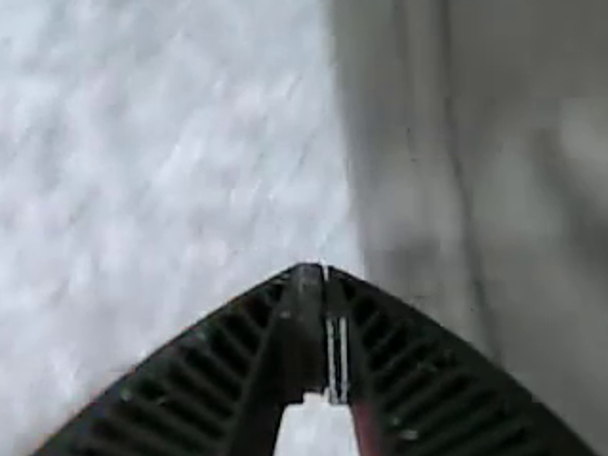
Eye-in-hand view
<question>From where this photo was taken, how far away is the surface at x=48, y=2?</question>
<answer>14.4 centimeters</answer>
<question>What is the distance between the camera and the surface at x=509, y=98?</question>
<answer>14.8 centimeters</answer>
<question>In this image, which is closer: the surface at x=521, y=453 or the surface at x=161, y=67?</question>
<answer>the surface at x=521, y=453</answer>
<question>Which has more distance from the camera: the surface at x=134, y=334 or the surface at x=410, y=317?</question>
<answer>the surface at x=134, y=334</answer>
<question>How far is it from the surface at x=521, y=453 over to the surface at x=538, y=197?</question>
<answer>7.5 centimeters</answer>
